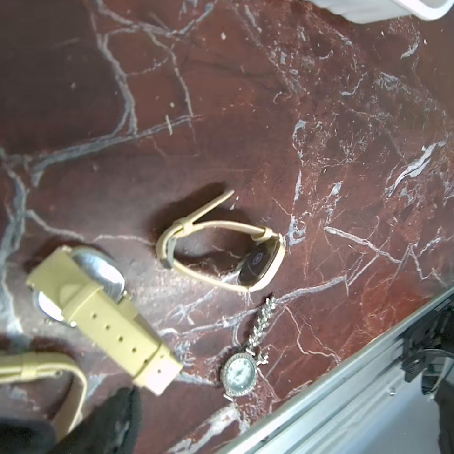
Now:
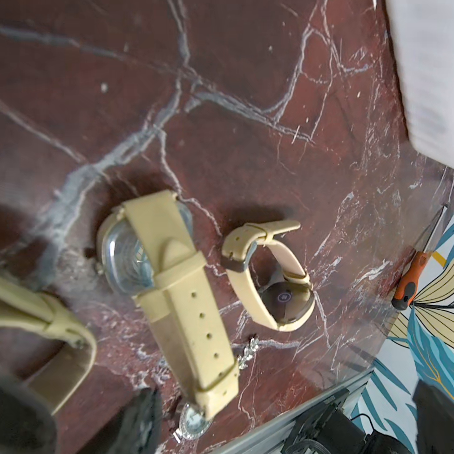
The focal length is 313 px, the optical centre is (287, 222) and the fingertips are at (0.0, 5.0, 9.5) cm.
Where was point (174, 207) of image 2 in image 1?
[66, 257]
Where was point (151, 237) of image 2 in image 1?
[51, 289]
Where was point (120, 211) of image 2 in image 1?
[28, 282]
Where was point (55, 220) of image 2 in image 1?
out of view
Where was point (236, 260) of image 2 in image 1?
[165, 260]
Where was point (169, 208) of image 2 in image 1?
[61, 260]
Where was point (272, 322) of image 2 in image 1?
[238, 288]
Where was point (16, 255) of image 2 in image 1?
out of view
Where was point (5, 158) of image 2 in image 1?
out of view
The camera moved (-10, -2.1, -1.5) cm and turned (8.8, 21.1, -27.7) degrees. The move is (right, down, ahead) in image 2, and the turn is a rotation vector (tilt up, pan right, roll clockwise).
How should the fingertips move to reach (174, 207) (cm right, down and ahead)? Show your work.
Same point in image 1: (66, 257)
Lens distortion: small
With the camera's turn undone = (66, 257) rotated by (-8.8, -21.1, 27.7) degrees = (-177, 138)
Disparity in x = -177 - 174 = -351 px
Pixels from centre = -177 - 287 = -464 px
Depth = (focal length * move right - pixels from centre * move ahead) / disparity = (313 * (-10) - (-464) * (-1.5)) / (-351) = (-3130 - 696) / (-351) = -3826 / (-351) = 10.9 cm
Right of the camera = (x - centre x) * depth / focal length = (174 - 287) * 10.9 / 313 = -3.9 cm
Down from the camera = (y - centre y) * depth / focal length = (207 - 222) * 10.9 / 313 = -0.5 cm
From the fingertips = (right, down, depth) - fingertips = (-3.9, -0.5, 10.9) - (0.0, 5.0, 9.5) = (-3.9, -5.5, 1.4) cm
Would closing now pinch that exact spot? no
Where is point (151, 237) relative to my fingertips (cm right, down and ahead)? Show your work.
Same point in image 1: (51, 289)
Lens distortion: small
With the camera's turn undone = (51, 289) rotated by (-8.8, -21.1, 27.7) degrees = (-246, 165)
Disparity in x = -246 - 151 = -397 px
Pixels from centre = -246 - 287 = -533 px
Depth = (focal length * move right - pixels from centre * move ahead) / disparity = (313 * (-10) - (-533) * (-1.5)) / (-397) = (-3130 - 799.5) / (-397) = -3929.5 / (-397) = 9.9 cm
Right of the camera = (x - centre x) * depth / focal length = (151 - 287) * 9.9 / 313 = -4.3 cm
Down from the camera = (y - centre y) * depth / focal length = (237 - 222) * 9.9 / 313 = 0.5 cm
From the fingertips = (right, down, depth) - fingertips = (-4.3, 0.5, 9.9) - (0.0, 5.0, 9.5) = (-4.3, -4.5, 0.4) cm
Would closing now pinch that exact spot? no
